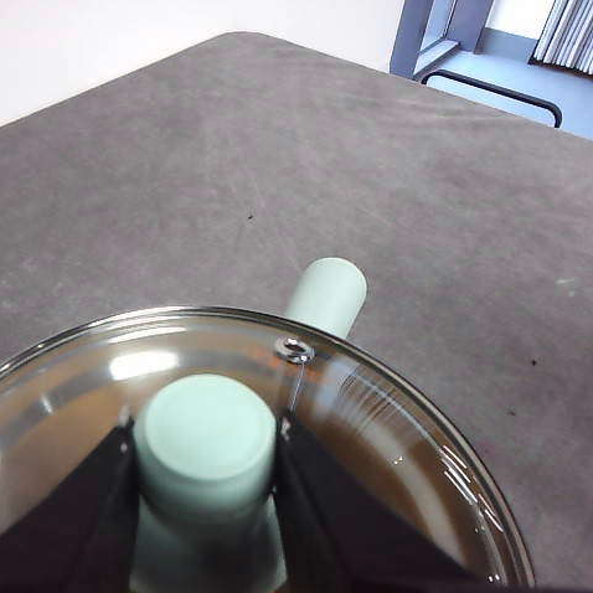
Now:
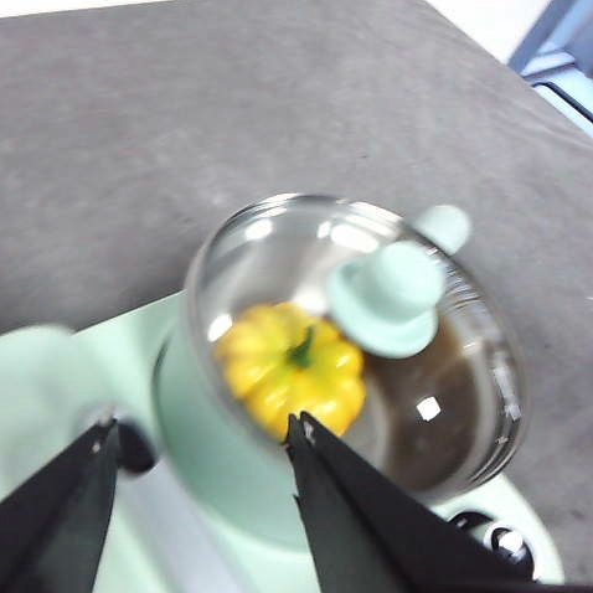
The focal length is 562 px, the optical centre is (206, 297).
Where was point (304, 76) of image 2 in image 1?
[163, 154]
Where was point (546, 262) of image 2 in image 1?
[494, 260]
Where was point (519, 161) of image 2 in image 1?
[424, 160]
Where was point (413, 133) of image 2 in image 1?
[299, 172]
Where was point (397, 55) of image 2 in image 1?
[259, 99]
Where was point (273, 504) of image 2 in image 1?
out of view
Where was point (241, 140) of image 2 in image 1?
[103, 249]
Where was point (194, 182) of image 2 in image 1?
[53, 319]
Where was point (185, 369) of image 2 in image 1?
out of view
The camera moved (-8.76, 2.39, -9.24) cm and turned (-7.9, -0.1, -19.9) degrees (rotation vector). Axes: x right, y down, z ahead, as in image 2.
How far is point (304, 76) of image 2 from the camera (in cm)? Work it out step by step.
In image 1: (163, 154)
Lens distortion: small
With the camera's turn undone = (163, 154) rotated by (7.9, 0.1, 19.9) degrees = (229, 63)
Disparity in x = 229 - 304 = -75 px
Pixels from centre = 229 - 206 = 23 px
Depth = (focal length * move right - pixels from centre * move ahead) / disparity = (562 * (-8.76) - 23 * (-9.24)) / (-75) = (-4923.12 - (-212.52)) / (-75) = -4710.6 / (-75) = 62.8 cm
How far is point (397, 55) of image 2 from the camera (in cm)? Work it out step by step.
In image 1: (259, 99)
Lens distortion: small
With the camera's turn undone = (259, 99) rotated by (7.9, 0.1, 19.9) degrees = (345, 41)
Disparity in x = 345 - 397 = -52 px
Pixels from centre = 345 - 206 = 139 px
Depth = (focal length * move right - pixels from centre * move ahead) / disparity = (562 * (-8.76) - 139 * (-9.24)) / (-52) = (-4923.12 - (-1284.36)) / (-52) = -3638.76 / (-52) = 70.0 cm
